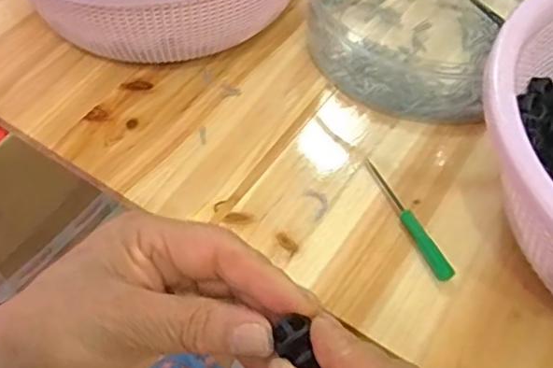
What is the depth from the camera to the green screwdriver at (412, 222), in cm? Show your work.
Edges: (365, 159), (449, 279)
Physical size parallel to the image plane ~ 9.2 cm
Apparent size = sqrt((449 - 365)**2 + (279 - 159)**2) = 146 px
Focal length ~ 610 px
Depth = focal length * physical size / apparent size = 610 * 9.2 / 146 = 38.4 cm
